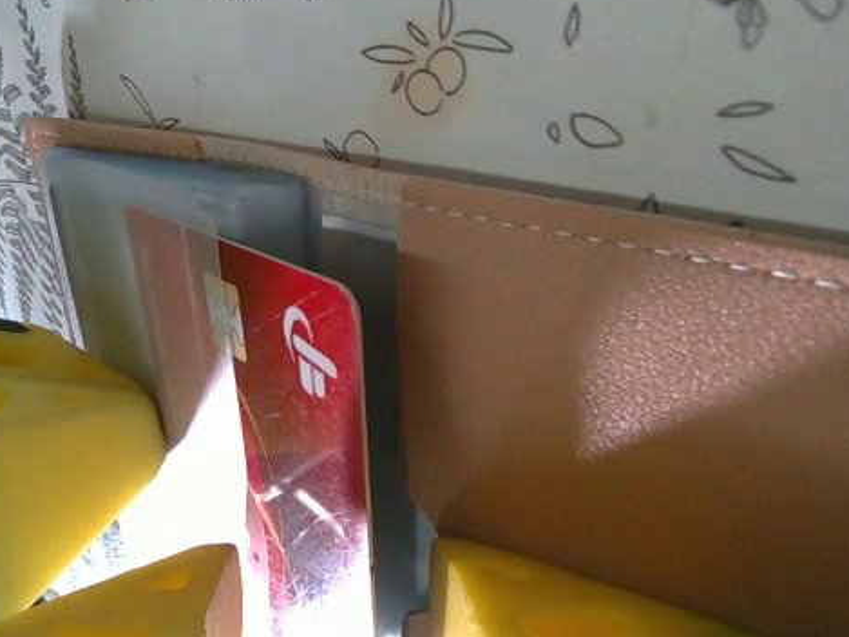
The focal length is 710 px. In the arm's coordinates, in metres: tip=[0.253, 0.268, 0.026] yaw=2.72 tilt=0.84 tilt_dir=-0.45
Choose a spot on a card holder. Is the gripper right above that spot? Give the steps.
Card holder: pixel (648, 397)
Where the gripper would land: (354, 561)
Error right in the picture ~ 0.030 m
Error up in the picture ~ 0.035 m
Picture right, in the arm's axes = (cos(yaw), sin(yaw)) = (cos(2.72), sin(2.72)) = (-0.912, 0.409)
Picture up, in the arm's axes = (-sin(yaw), cos(yaw)) = (-0.409, -0.912)
Move = error right * picture right + error up * picture up = 0.030 * (-0.912, 0.409) + 0.035 * (-0.409, -0.912) = (-0.042, -0.020) m
New position = tip + move = (0.253, 0.268) + (-0.042, -0.020) = (0.211, 0.248) m
Distance to move = sqrt((-0.042)**2 + (-0.020)**2) = 0.047 m
Lined up (within 0.02 m)? 0.047 >= 0.02, so no
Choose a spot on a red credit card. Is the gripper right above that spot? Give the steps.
Red credit card: pixel (306, 417)
Where the gripper would land: (354, 561)
Error right in the picture ~ -0.007 m
Error up in the picture ~ 0.021 m
Picture right, in the arm's axes = (cos(yaw), sin(yaw)) = (cos(2.72), sin(2.72)) = (-0.912, 0.409)
Picture up, in the arm's axes = (-sin(yaw), cos(yaw)) = (-0.409, -0.912)
Move = error right * picture right + error up * picture up = -0.007 * (-0.912, 0.409) + 0.021 * (-0.409, -0.912) = (-0.002, -0.022) m
New position = tip + move = (0.253, 0.268) + (-0.002, -0.022) = (0.251, 0.246) m
Distance to move = sqrt((-0.002)**2 + (-0.022)**2) = 0.022 m
Lined up (within 0.02 m)? 0.022 >= 0.02, so no
